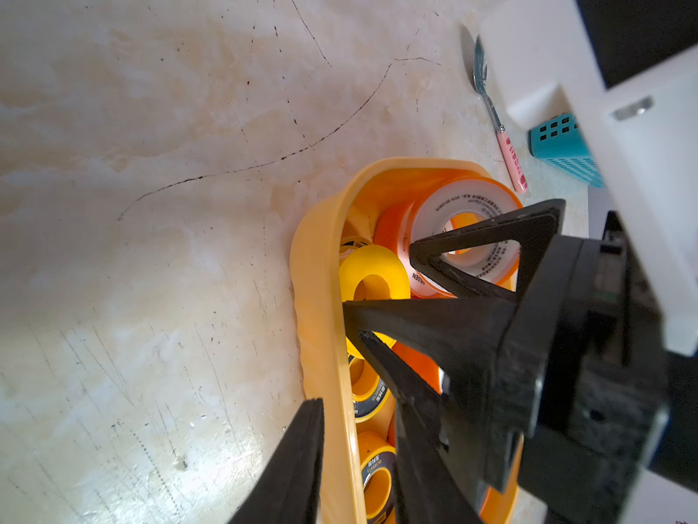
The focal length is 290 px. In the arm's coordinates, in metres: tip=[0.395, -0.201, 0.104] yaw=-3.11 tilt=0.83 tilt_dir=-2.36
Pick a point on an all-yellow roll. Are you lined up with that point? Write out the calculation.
All-yellow roll: pixel (377, 268)
Spot straight below the gripper: (253, 357)
Error right in the image ≈ 0.050 m
Error up in the image ≈ 0.046 m
Image right, in the arm's axes = (cos(yaw), sin(yaw)) = (cos(-3.11), sin(-3.11)) = (-1.000, -0.032)
Image up, in the arm's axes = (-sin(yaw), cos(yaw)) = (0.032, -1.000)
Move = error right * image right + error up * image up = 0.050 * (-1.000, -0.032) + 0.046 * (0.032, -1.000) = (-0.049, -0.048) m
New position = tip + move = (0.395, -0.201) + (-0.049, -0.048) = (0.346, -0.249) m
Length of the move = sqrt((-0.049)^2 + (-0.048)^2) = 0.069 m
Lined up (within 0.02 m)? 0.069 >= 0.02, so no
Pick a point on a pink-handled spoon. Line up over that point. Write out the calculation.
Pink-handled spoon: pixel (511, 153)
Spot straight below the gripper: (253, 357)
Error right in the image ≈ 0.297 m
Error up in the image ≈ 0.173 m
Image right, in the arm's axes = (cos(yaw), sin(yaw)) = (cos(-3.11), sin(-3.11)) = (-1.000, -0.032)
Image up, in the arm's axes = (-sin(yaw), cos(yaw)) = (0.032, -1.000)
Move = error right * image right + error up * image up = 0.297 * (-1.000, -0.032) + 0.173 * (0.032, -1.000) = (-0.291, -0.183) m
New position = tip + move = (0.395, -0.201) + (-0.291, -0.183) = (0.104, -0.384) m
Length of the move = sqrt((-0.291)^2 + (-0.183)^2) = 0.344 m
Lined up to begin with (within 0.02 m)? 0.344 >= 0.02, so no
